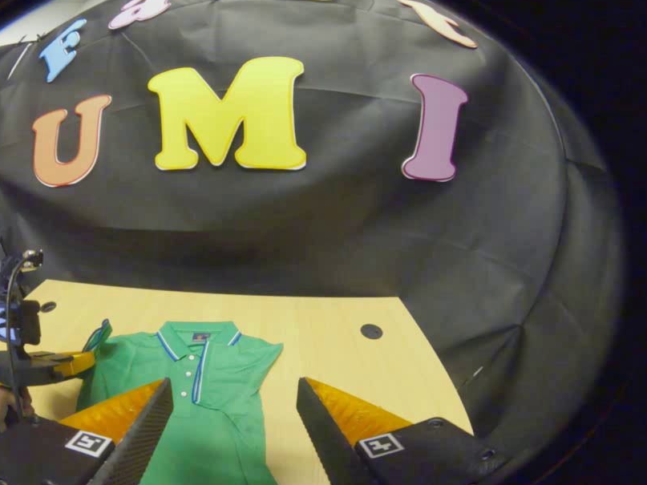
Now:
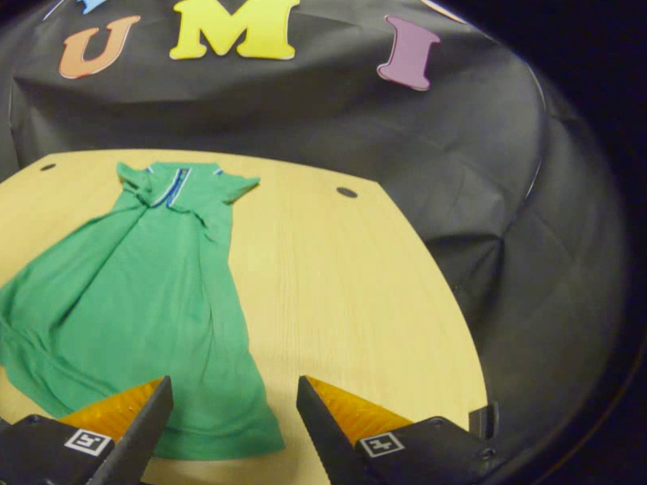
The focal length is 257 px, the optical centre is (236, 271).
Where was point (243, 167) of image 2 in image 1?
[261, 320]
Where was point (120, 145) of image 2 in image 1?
[121, 278]
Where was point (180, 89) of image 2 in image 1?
[176, 214]
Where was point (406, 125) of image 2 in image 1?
[430, 231]
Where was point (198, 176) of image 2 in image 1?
[217, 352]
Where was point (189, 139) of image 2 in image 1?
[195, 272]
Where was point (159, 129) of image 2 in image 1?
[160, 260]
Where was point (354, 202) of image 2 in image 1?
[379, 344]
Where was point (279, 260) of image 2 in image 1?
[311, 455]
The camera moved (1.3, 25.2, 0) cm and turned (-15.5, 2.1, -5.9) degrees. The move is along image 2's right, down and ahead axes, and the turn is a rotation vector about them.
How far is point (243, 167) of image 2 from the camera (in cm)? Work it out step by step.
Match in image 1: (261, 320)
Lens distortion: too large to triangulate
Depth ≈ 58.4 cm
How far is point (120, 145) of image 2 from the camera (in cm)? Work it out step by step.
Match in image 1: (121, 278)
Lens distortion: too large to triangulate
Depth ≈ 69.7 cm
